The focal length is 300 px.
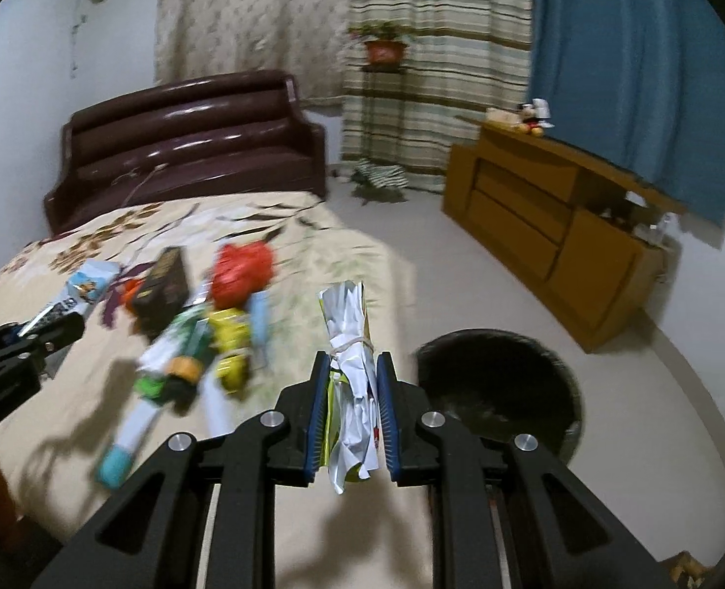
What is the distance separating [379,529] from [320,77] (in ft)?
8.572

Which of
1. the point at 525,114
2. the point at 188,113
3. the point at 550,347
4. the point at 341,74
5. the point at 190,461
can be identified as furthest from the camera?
the point at 341,74

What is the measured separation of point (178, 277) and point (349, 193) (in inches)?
81.91

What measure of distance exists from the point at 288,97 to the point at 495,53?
1.562 m

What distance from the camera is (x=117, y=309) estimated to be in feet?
0.826

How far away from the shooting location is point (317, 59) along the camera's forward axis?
1845 mm

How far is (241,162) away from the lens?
1672mm

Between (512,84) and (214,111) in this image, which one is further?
(214,111)

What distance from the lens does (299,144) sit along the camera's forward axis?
189.3cm

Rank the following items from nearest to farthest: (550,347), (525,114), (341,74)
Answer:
1. (550,347)
2. (525,114)
3. (341,74)

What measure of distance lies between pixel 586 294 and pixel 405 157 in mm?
1628

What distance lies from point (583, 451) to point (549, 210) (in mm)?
946

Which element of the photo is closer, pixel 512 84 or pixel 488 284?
pixel 488 284

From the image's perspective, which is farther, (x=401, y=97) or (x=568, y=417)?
(x=401, y=97)

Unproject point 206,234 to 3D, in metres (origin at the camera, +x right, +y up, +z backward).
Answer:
(-0.224, 0.085, -0.391)

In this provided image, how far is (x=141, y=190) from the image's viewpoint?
1.313 meters

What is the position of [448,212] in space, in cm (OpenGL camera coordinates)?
(56.4, 53.6, -189.0)

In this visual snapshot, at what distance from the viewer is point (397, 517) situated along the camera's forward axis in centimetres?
14.2

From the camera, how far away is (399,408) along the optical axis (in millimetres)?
82

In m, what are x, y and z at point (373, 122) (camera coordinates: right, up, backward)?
(0.085, 1.244, -1.955)

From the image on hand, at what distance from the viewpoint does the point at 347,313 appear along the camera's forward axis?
0.442 ft

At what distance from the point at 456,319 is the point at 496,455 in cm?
114.2

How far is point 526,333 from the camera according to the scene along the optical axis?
3.588 ft
